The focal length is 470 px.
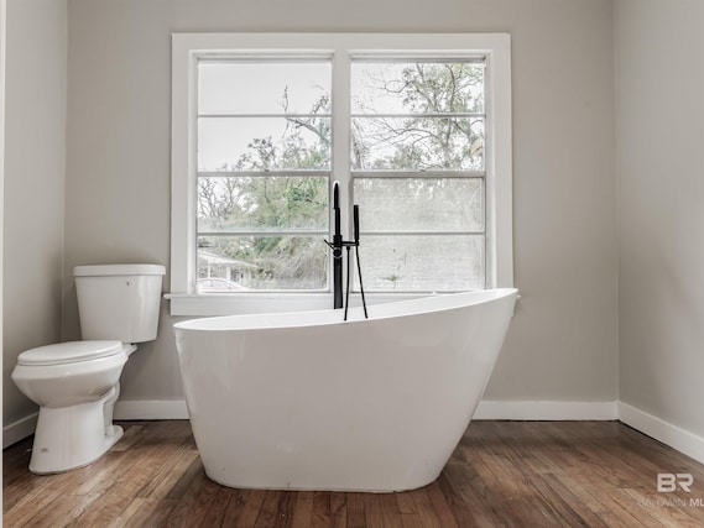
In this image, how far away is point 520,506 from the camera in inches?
59.9

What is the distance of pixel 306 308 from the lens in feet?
8.12

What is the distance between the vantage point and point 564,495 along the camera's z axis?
5.26ft

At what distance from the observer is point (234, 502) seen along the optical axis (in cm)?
154

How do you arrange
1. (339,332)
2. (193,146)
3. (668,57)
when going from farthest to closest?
(193,146) > (668,57) > (339,332)

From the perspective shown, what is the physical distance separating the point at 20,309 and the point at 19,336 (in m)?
0.12

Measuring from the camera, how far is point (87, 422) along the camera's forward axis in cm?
189

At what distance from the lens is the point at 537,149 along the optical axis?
2.51 m

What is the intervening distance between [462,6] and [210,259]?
6.34 ft

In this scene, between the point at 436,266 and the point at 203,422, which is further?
the point at 436,266

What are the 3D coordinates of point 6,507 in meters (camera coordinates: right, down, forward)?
(-1.12, 0.79, 1.49)

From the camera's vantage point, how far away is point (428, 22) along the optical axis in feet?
8.25

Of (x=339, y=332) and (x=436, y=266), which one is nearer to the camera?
(x=339, y=332)

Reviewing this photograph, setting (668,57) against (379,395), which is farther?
(668,57)

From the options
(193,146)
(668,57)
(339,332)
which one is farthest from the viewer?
(193,146)

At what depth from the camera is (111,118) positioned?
8.12ft

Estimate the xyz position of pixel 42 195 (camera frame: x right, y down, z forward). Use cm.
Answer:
(-154, -34, 229)

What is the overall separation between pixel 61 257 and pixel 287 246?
119 cm

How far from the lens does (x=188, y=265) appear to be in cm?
247

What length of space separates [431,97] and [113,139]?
1745mm

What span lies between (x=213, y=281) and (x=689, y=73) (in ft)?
8.02

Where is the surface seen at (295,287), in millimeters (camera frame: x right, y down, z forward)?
(-314, 129, 2555)

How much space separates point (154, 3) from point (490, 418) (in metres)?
2.84
